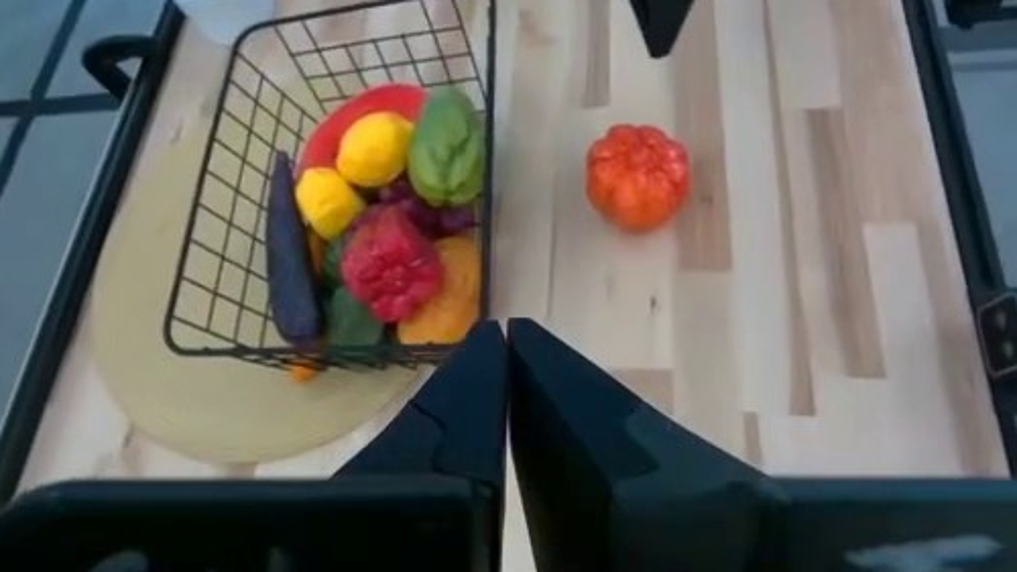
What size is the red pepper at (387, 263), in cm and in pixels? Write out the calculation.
Real size ≈ 7.2 cm
Endpoints: (355, 228), (424, 303)
Apparent size = √((424 − 355)² + (303 − 228)²) = 102 px
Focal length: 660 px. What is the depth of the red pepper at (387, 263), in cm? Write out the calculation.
Distance from the camera = focal length × real size ÷ apparent size = 660 × 7.2 ÷ 102 = 46.6 cm
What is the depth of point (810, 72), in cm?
53.0
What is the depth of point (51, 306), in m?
0.620
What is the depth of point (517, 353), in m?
0.090
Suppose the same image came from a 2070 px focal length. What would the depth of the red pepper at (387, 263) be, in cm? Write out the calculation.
Distance from the camera = focal length × real size ÷ apparent size = 2070 × 7.2 ÷ 102 = 146.1 cm
